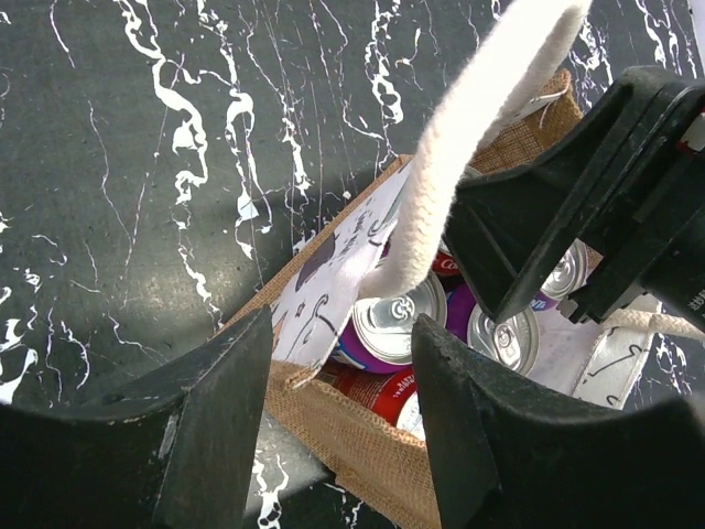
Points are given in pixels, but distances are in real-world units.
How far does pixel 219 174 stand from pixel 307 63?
118 mm

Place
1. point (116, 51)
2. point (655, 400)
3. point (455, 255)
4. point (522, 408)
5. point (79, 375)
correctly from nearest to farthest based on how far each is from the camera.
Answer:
point (522, 408), point (455, 255), point (79, 375), point (116, 51), point (655, 400)

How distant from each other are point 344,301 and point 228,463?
0.069m

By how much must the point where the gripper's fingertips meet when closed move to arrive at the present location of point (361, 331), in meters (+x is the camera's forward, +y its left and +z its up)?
(0.053, -0.010, -0.011)

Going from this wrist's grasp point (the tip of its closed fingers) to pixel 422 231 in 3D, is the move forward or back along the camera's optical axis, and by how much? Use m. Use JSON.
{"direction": "back", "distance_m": 0.060}

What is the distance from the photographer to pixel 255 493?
0.284 metres

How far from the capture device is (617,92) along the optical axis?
12.0cm

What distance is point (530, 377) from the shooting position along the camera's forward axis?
26.2 cm

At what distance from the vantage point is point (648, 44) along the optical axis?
54.5cm

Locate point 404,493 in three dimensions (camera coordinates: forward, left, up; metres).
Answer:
(0.198, -0.028, -0.104)

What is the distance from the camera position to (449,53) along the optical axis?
401 mm

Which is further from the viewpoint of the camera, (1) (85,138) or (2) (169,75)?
(2) (169,75)

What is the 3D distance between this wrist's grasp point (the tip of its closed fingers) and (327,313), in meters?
0.011

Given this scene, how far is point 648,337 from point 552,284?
56 mm

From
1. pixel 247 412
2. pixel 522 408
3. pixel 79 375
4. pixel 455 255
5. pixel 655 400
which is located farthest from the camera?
pixel 655 400

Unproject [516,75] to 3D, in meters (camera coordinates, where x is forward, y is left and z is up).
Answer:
(0.082, -0.033, 0.037)

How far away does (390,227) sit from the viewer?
0.158 m

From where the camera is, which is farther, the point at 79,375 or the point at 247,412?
the point at 79,375

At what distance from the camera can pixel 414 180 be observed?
86mm

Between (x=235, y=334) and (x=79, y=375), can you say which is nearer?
(x=235, y=334)

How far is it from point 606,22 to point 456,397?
605 millimetres

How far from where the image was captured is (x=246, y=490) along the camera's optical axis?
114mm

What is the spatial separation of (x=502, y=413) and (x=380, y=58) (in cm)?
36.0

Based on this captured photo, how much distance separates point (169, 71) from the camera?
0.953ft

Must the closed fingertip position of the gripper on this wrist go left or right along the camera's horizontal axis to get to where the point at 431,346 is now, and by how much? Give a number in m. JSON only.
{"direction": "right", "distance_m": 0.025}

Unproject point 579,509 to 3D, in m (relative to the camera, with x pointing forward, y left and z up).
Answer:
(0.051, -0.028, -0.029)

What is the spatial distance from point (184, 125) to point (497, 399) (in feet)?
0.922
